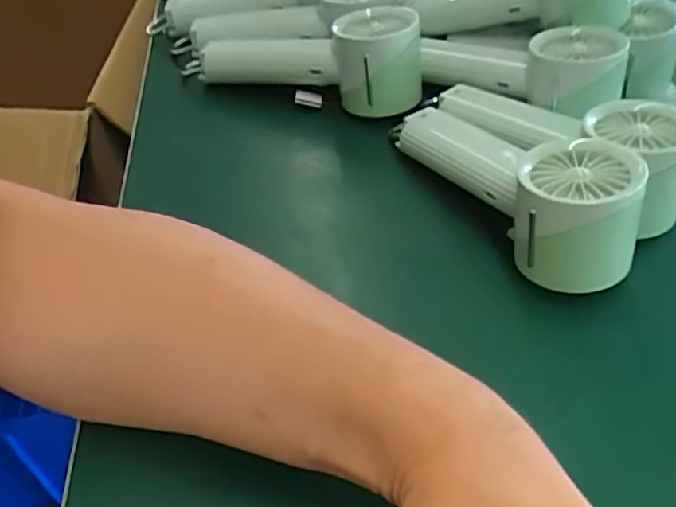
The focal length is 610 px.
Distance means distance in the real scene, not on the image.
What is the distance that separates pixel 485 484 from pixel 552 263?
0.559ft

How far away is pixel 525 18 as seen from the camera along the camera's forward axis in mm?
462

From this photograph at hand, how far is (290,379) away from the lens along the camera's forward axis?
217 millimetres

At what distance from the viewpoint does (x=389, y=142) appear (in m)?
0.44

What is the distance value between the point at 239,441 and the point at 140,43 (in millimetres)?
461

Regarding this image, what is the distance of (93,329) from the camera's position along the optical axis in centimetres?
25.0

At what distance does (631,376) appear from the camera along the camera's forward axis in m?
0.36

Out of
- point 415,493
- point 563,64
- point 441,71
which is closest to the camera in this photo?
point 415,493

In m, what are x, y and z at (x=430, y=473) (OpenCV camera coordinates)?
(0.029, 0.069, 0.190)

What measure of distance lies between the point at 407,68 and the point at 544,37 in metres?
0.10

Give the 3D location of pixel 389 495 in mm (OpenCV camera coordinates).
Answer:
(18, 84, 210)

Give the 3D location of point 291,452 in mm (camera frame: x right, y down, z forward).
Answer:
(-17, 75, 231)

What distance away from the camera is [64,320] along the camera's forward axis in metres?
0.26

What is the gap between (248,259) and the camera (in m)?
0.26

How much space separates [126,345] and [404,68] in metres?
0.30

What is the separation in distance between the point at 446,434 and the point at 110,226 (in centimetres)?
18.0

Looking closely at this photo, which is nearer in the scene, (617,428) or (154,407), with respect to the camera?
(154,407)

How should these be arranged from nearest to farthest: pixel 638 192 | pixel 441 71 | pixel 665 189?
pixel 638 192 → pixel 665 189 → pixel 441 71

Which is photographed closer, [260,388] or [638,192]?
[260,388]

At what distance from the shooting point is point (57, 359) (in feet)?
0.84

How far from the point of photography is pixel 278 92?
1.587ft

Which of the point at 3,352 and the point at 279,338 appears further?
the point at 3,352

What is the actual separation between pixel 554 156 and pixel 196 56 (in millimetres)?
322
